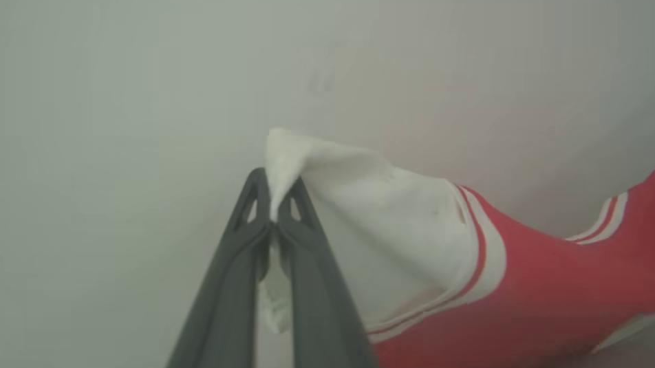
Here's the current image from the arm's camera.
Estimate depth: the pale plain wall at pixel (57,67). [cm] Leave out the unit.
18.2
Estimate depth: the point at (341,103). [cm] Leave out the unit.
24.3
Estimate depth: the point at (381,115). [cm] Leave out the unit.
25.5
